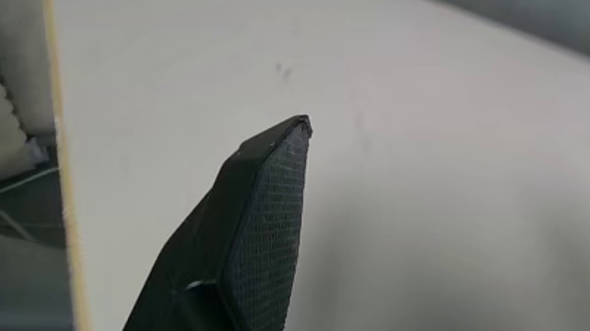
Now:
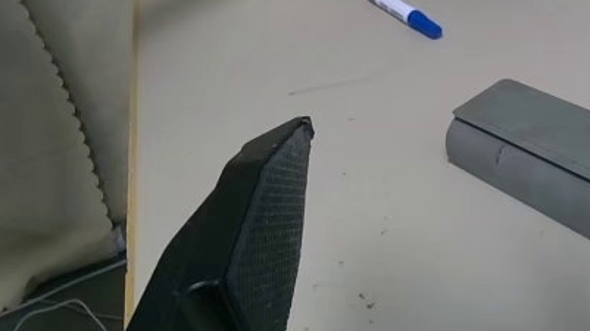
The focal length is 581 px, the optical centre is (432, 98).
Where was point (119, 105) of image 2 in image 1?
[22, 8]
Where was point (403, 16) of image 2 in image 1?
out of view
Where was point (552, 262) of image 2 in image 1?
[451, 38]
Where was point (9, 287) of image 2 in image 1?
out of view
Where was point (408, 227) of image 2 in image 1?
[322, 22]
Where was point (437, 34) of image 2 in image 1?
out of view
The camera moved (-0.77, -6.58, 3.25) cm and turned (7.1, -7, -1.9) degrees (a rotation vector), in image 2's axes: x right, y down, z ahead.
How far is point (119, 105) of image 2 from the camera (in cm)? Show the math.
Same point in image 1: (22, 8)
Lens distortion: too large to triangulate
Depth by eye ≈ 113.1 cm
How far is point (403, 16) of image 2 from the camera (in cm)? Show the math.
Same point in image 1: out of view, so can't triangulate
Depth by eye ≈ 44.7 cm
